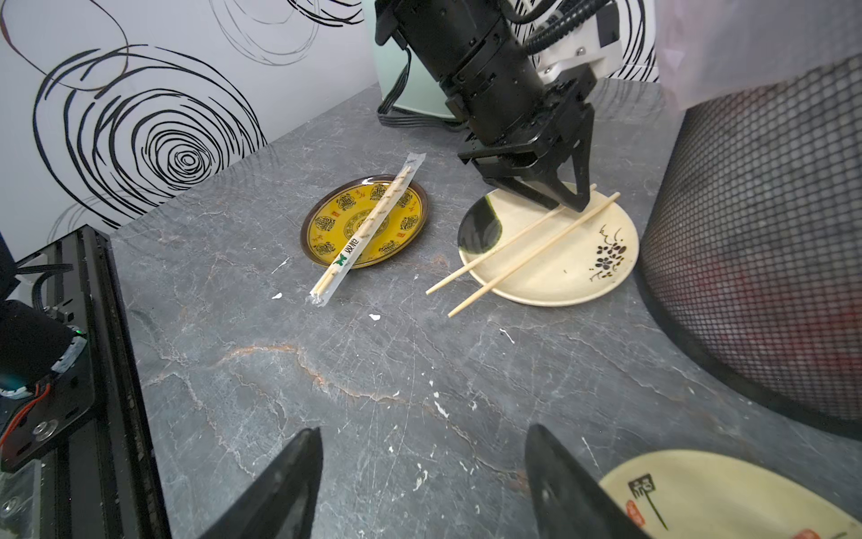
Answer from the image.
1. left or right of the jaws: the yellow plate at column 336, row 216
Left.
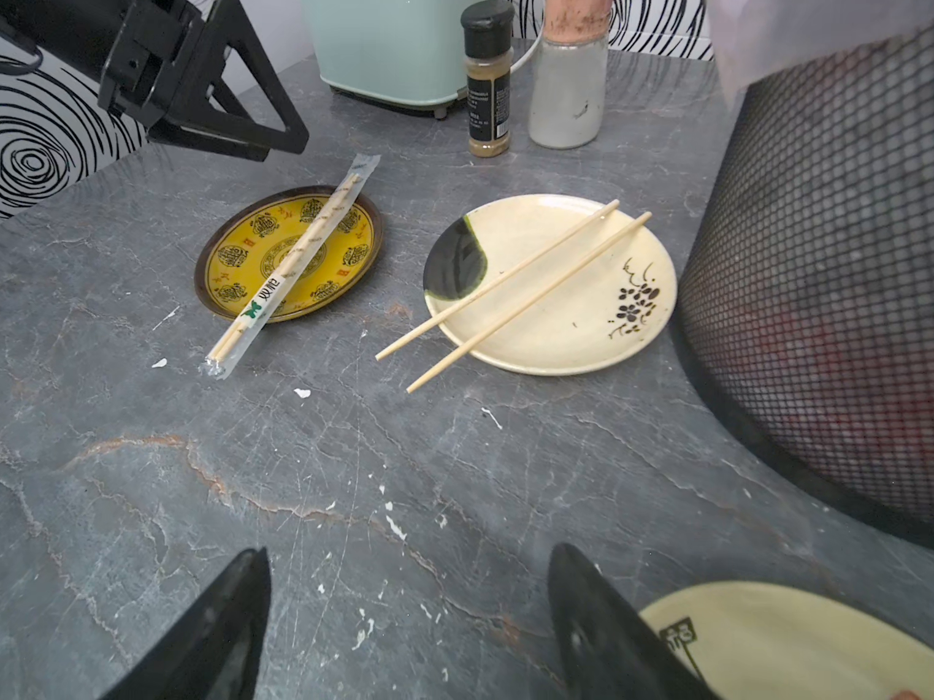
2. left or right of the jaws: the yellow plate at column 249, row 246
Left.
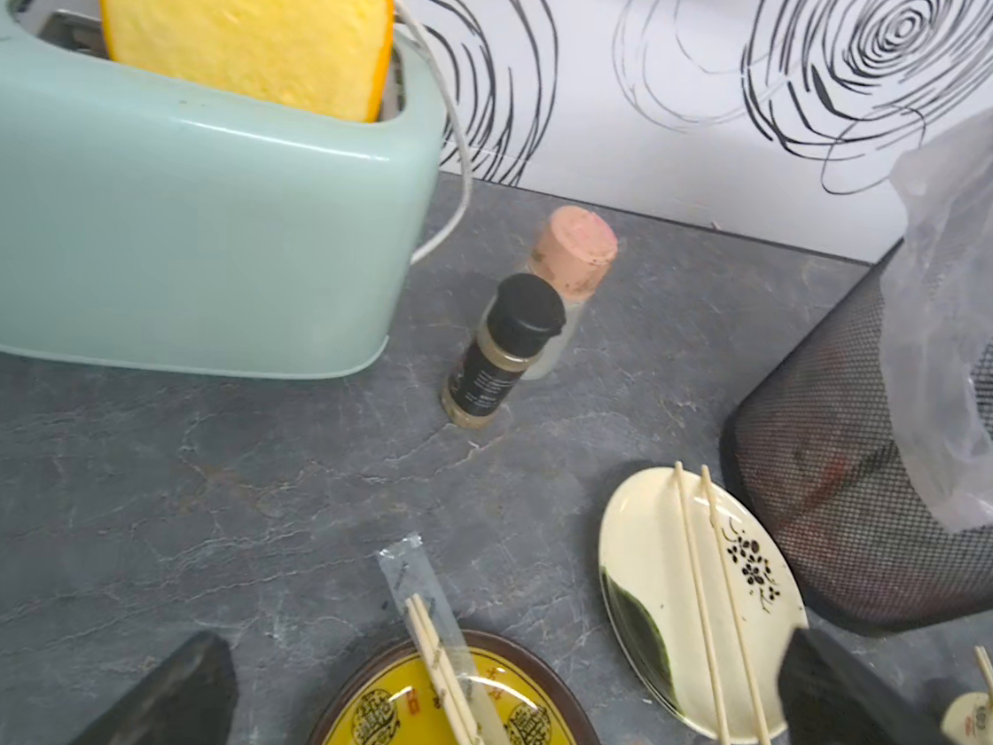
3. left or right of the jaws: the bare stick at column 678, row 462
Right.
